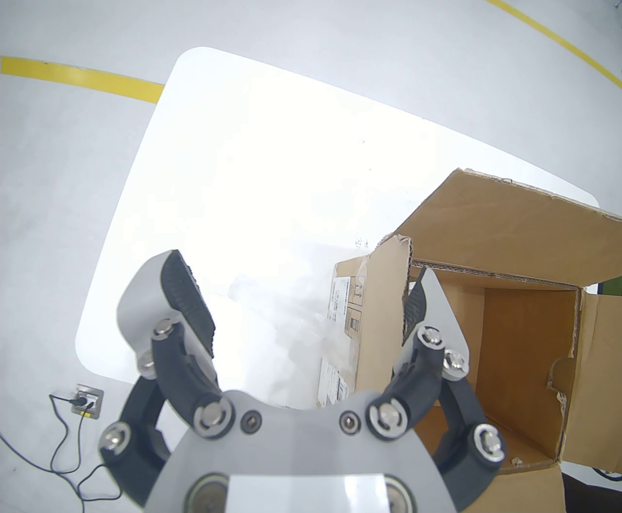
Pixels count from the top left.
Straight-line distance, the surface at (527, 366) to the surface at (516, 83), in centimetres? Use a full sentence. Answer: The surface at (527, 366) and the surface at (516, 83) are 185.2 cm apart.
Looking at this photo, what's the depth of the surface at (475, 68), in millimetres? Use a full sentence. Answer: Looking through the camera, the surface at (475, 68) is about 1246 mm away.
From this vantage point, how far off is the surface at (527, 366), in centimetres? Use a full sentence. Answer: The estimated depth of the surface at (527, 366) from the camera is 32.5 cm.
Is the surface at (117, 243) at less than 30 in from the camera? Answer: Yes
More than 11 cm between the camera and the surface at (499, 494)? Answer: Yes
